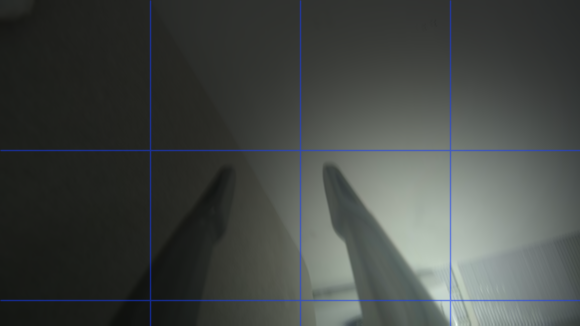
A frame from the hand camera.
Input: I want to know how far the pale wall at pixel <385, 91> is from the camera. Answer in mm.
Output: Approximately 618 mm.
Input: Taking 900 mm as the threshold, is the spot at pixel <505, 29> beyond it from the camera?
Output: No.
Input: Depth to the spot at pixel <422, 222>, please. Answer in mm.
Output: The camera is 954 mm from the spot at pixel <422, 222>.
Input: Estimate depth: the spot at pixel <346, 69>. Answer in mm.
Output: The spot at pixel <346, 69> sits about 580 mm away.
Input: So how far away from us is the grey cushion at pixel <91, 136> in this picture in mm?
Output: Maybe 169 mm.
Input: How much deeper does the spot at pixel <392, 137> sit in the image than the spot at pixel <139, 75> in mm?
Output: The spot at pixel <392, 137> is farther by 465 mm.
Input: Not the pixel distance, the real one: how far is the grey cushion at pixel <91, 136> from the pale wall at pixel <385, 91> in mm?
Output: It comes to 641 mm.
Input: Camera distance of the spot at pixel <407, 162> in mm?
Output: 768 mm or so.
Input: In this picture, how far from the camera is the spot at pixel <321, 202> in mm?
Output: That's 852 mm.
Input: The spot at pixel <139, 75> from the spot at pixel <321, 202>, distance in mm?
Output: approx 727 mm
